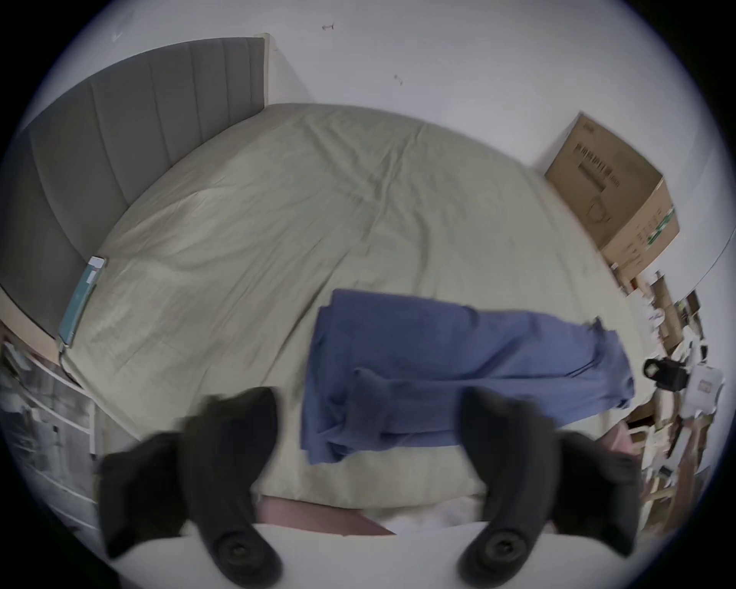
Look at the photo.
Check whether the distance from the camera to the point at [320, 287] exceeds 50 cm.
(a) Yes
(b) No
b
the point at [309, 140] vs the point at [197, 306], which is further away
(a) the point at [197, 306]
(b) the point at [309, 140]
b
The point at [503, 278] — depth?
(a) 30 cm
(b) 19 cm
a
